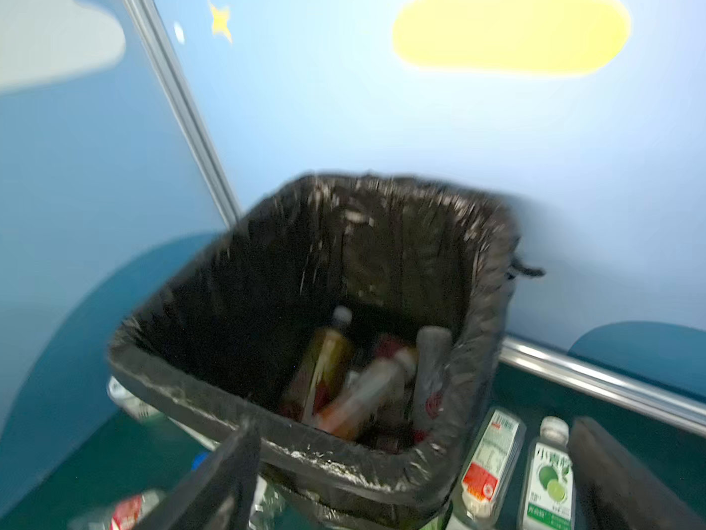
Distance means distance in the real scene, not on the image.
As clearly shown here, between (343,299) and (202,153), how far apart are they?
0.454 m

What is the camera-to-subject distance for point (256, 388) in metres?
0.461

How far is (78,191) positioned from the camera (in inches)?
25.23

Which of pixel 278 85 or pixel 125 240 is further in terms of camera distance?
pixel 125 240

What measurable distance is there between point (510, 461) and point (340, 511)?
0.308m

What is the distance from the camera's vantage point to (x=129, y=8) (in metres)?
0.617

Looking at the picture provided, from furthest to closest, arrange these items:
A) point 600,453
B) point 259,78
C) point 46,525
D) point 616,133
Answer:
1. point 46,525
2. point 259,78
3. point 616,133
4. point 600,453

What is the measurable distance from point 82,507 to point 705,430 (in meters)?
0.943

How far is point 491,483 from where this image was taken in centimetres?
43.9

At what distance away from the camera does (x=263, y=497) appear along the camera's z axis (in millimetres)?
513

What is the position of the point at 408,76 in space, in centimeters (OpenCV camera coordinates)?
(7.4, -22.9, 42.2)

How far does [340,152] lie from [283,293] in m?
0.245

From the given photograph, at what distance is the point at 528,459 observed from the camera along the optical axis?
0.471 m

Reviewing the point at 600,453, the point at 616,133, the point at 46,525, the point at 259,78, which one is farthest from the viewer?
the point at 46,525

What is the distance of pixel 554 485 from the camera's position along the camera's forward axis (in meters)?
0.436

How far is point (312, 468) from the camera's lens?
0.213 m

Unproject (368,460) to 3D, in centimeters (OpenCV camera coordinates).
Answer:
(1.1, 10.5, 20.1)

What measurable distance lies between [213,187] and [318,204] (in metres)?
0.436

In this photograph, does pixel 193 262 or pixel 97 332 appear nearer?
pixel 193 262

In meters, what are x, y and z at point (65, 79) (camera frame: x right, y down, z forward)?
(-0.435, -0.270, 0.589)

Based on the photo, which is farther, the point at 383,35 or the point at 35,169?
the point at 35,169

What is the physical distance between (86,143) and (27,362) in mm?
346

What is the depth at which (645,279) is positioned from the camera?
1.297 ft
